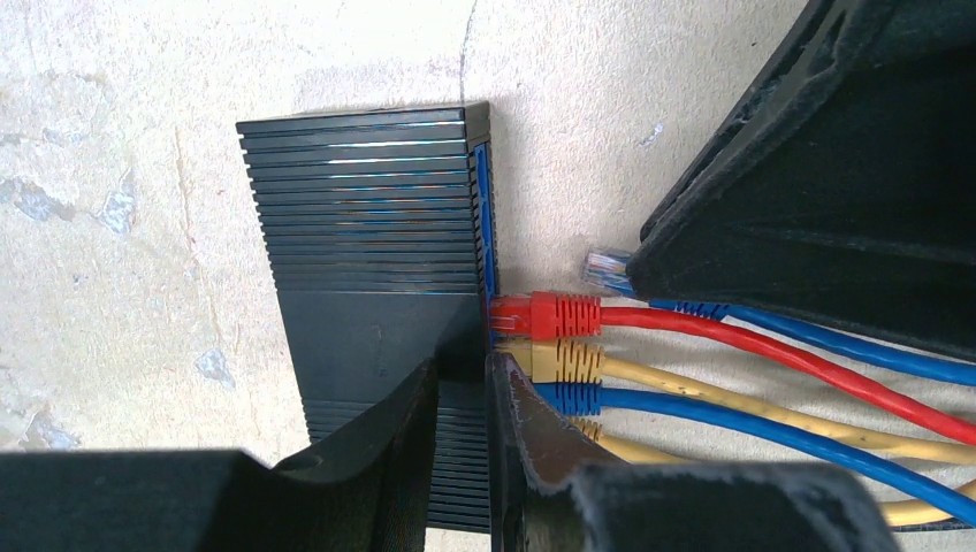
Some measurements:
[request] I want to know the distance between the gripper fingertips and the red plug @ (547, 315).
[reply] Approximately 2.7 cm.
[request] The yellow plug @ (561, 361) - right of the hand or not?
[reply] Yes.
